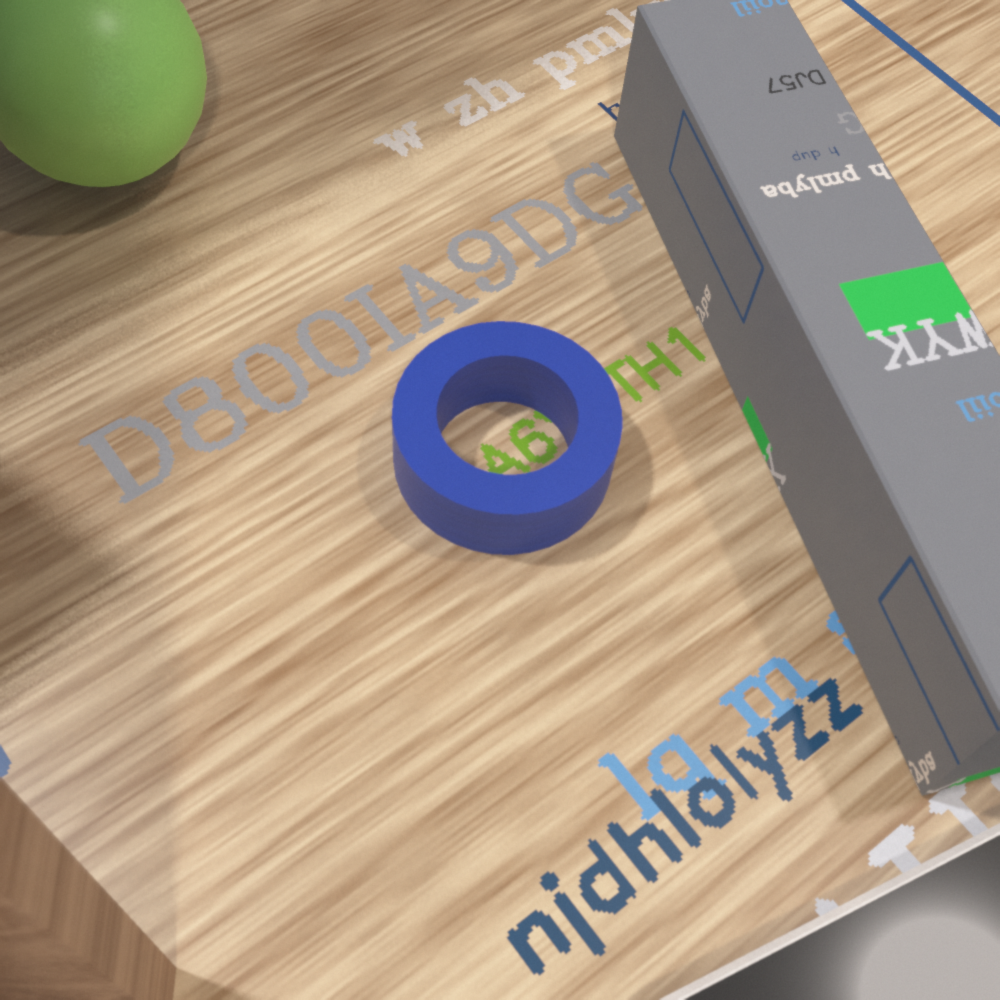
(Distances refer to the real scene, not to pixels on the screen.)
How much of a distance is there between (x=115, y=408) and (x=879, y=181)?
186 millimetres

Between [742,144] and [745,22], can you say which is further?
[745,22]

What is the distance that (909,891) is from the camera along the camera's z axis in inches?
9.77

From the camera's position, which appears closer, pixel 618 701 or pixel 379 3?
pixel 618 701

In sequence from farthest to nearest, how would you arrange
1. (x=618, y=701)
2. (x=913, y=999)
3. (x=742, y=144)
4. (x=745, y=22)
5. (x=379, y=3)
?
(x=379, y=3)
(x=745, y=22)
(x=742, y=144)
(x=618, y=701)
(x=913, y=999)

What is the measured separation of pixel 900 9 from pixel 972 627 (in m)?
0.235

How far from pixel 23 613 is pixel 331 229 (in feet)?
0.415

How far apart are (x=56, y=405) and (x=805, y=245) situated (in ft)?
0.581

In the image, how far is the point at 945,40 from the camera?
384mm

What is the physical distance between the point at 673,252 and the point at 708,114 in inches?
1.66

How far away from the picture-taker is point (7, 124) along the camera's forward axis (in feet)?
0.990

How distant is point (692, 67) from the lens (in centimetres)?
30.6

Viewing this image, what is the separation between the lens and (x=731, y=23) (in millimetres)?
315

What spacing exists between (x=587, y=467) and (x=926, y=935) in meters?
0.116

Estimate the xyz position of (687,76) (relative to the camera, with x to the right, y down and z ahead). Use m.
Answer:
(0.045, -0.101, 0.305)

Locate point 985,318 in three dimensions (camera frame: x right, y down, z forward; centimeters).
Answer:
(12.6, -4.7, 33.1)

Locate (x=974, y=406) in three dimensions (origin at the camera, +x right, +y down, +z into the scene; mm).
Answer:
(97, -19, 261)

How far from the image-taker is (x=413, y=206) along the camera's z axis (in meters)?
0.339

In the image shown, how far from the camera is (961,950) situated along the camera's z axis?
0.798 feet

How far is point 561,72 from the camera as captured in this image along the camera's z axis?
0.368 m

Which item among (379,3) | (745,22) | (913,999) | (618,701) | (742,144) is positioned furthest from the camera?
(379,3)

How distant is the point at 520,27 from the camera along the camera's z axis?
1.235ft

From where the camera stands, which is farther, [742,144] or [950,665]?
[742,144]
